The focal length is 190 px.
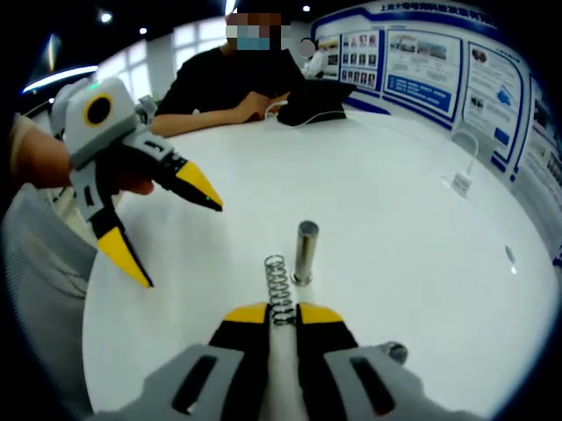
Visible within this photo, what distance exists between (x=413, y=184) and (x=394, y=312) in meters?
0.213

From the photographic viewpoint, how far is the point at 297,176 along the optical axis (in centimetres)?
24.2

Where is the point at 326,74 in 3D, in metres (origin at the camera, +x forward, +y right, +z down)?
(2.934, 0.873, -2.985)

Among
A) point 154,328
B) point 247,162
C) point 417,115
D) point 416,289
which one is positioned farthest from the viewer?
point 417,115

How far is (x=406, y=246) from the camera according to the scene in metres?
0.155

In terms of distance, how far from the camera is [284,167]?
26.1 centimetres

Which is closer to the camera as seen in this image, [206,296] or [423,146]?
[206,296]

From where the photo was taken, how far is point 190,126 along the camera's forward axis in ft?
1.413

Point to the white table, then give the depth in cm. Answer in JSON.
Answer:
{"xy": [414, 262], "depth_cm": 14.1}

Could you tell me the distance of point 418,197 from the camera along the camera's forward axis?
0.698ft

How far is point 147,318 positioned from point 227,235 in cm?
11.0

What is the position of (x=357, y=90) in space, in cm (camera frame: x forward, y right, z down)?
(235.3, 121.3, -208.7)

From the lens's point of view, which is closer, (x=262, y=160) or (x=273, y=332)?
(x=273, y=332)

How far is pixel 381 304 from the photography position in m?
0.117

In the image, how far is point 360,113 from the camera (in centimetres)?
58.7

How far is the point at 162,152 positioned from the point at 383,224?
0.227 meters

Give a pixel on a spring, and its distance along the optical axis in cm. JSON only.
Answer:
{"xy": [278, 279], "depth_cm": 13.7}

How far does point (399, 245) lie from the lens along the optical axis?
15.7 centimetres

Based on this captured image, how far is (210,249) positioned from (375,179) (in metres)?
0.232
